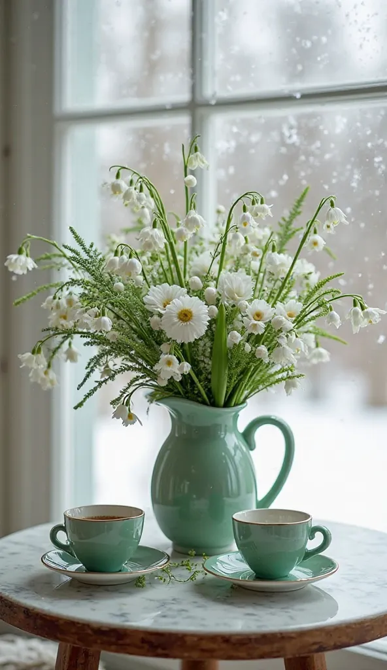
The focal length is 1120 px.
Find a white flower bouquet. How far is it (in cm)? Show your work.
Pixel: (190, 298)
Opposite edges: (16, 303), (383, 311)
Size in the image = √((383 − 16)² + (311 − 303)²) = 367 px
Actual size ≈ 43.0 cm
Depth = focal length × actual size / size in the image = 1120 × 43.0 / 367 = 131.2 cm
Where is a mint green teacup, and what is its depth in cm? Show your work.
Pixel: (276, 540)
Opposite edges: (235, 538), (330, 542)
Size in the image = √((330 − 235)² + (542 − 538)²) = 95 px
Actual size ≈ 9.9 cm
Depth = focal length × actual size / size in the image = 1120 × 9.9 / 95 = 116.7 cm
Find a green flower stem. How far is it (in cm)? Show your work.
Pixel: (301, 245)
Opposite edges: (273, 305), (328, 195)
Size in the image = √((328 − 273)² + (305 − 195)²) = 123 px
Actual size ≈ 14.3 cm
Depth = focal length × actual size / size in the image = 1120 × 14.3 / 123 = 130.2 cm
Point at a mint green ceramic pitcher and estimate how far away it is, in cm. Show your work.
Pixel: (209, 475)
Opposite edges: (185, 553), (230, 408)
Size in the image = √((230 − 185)² + (553 − 408)²) = 152 px
Actual size ≈ 17.6 cm
Depth = focal length × actual size / size in the image = 1120 × 17.6 / 152 = 129.7 cm
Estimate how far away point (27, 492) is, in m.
1.86
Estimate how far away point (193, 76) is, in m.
1.70
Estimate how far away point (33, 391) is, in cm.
184.1
